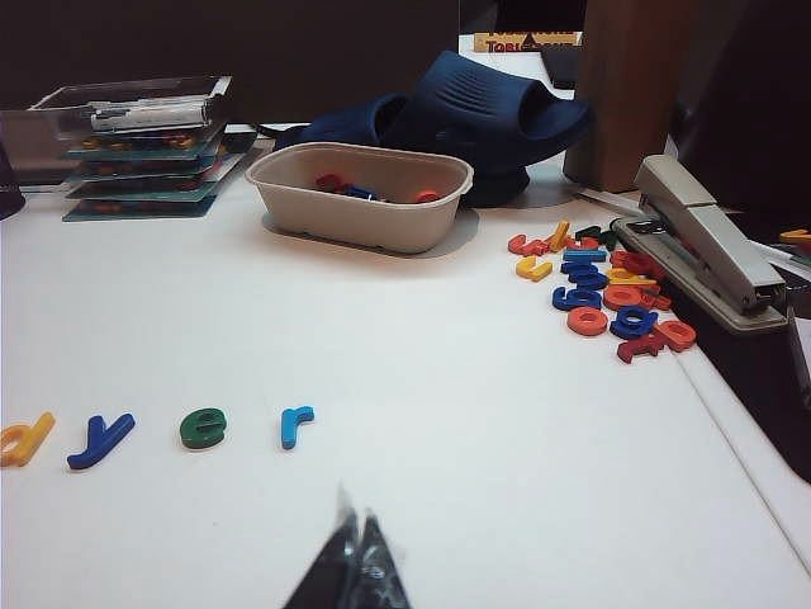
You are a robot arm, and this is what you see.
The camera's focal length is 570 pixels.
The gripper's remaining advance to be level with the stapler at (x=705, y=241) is 28.8 centimetres.
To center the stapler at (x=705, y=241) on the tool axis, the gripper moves 19.5 centimetres to the right and 8.3 centimetres down.
